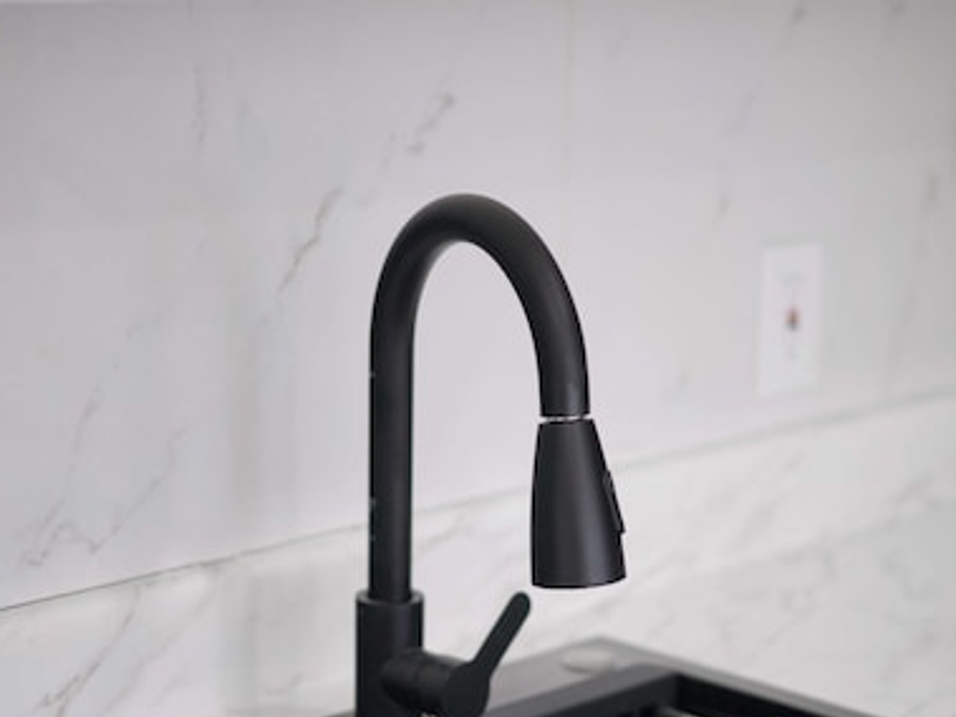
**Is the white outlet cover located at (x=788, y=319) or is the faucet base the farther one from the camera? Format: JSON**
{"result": "white outlet cover"}

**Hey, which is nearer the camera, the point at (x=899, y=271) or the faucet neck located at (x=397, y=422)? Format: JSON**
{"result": "faucet neck located at (x=397, y=422)"}

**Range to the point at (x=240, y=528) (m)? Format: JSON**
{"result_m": 2.20}

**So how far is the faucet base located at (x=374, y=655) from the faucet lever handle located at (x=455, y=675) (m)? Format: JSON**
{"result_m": 0.09}

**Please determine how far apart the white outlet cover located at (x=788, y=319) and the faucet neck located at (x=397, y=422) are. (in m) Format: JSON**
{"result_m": 0.64}

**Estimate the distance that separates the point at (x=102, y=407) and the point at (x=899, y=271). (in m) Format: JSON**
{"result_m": 0.91}

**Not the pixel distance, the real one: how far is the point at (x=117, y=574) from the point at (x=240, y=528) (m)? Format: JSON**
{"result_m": 0.11}

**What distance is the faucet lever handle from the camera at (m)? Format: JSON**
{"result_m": 2.07}

